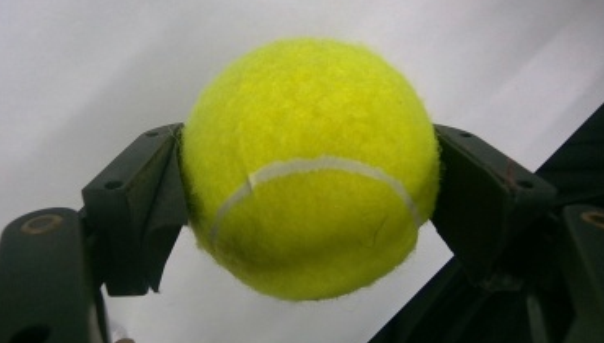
1. How much more remote from the camera is the spot at (191,51) than the tennis ball at (309,170), in millimeters? Number only.
102
2. Checking: how far is the spot at (111,149) from my camera right now, in millimeters? Number only.
172
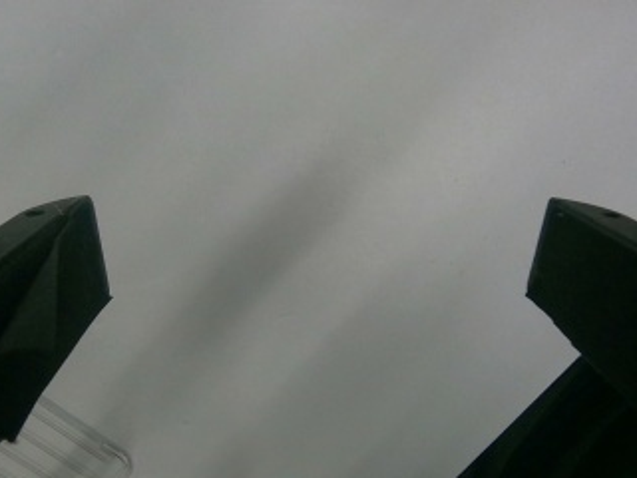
3. Checking: how far is the spot at (496,226) from my camera right now, in millimeters? Number only.
184
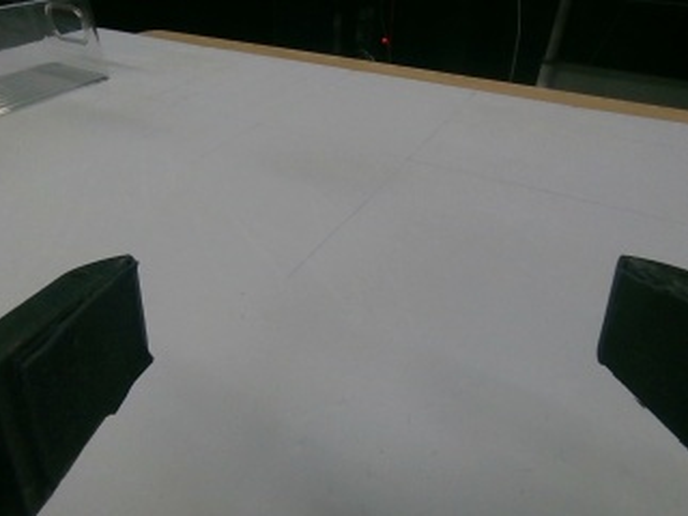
4. Checking: how far is the tray at (39,82) from my camera right now, in millimeters? Number only.
379
